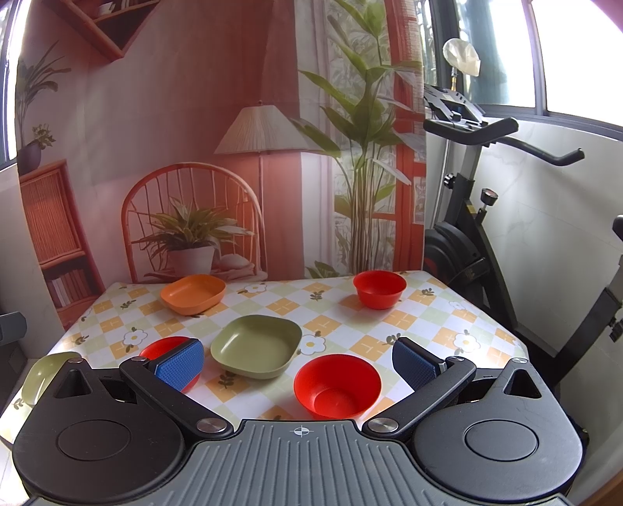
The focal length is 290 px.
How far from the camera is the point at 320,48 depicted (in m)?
0.615

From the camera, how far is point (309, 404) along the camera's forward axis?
38.7 centimetres

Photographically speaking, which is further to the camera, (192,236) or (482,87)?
(482,87)

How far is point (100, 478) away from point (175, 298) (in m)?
0.697

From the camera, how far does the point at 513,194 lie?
0.852 m

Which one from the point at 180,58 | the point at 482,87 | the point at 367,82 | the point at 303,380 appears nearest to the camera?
the point at 303,380

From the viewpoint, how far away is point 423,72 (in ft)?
2.233

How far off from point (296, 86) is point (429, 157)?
76.0 cm

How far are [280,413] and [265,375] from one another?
6.6cm

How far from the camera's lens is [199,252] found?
2.718 feet

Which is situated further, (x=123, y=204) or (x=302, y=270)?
(x=302, y=270)

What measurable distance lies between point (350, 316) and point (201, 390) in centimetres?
33.4

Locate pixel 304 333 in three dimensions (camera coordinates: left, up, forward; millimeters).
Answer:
(-13, -120, 558)

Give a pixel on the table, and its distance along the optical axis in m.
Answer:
[448, 327], 0.535 m

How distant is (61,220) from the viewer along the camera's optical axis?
0.652 meters

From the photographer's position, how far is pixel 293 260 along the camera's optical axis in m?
0.887

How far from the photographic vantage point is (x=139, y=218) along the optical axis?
0.729 meters

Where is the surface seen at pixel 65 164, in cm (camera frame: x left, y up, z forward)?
(65.6, 30.3, 58.2)
